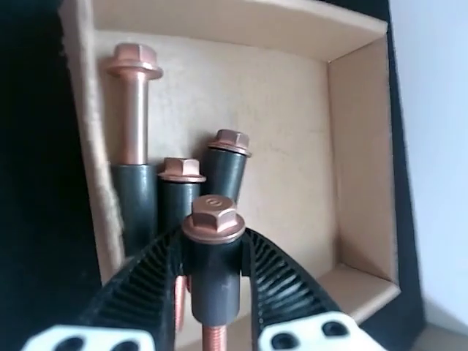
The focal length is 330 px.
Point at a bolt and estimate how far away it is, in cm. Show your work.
Position in the image: (134, 62)
Endpoints: (134, 43), (134, 164)
Size in the image = 164 - 43 = 121 px
Physical size: about 4.9 cm
Distance = focal length * physical size / size in the image = 330 * 4.9 / 121 = 13.4 cm
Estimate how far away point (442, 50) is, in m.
0.263
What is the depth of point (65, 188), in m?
0.143
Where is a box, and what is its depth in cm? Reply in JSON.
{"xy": [289, 73], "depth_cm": 21.0}
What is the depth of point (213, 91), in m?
0.176
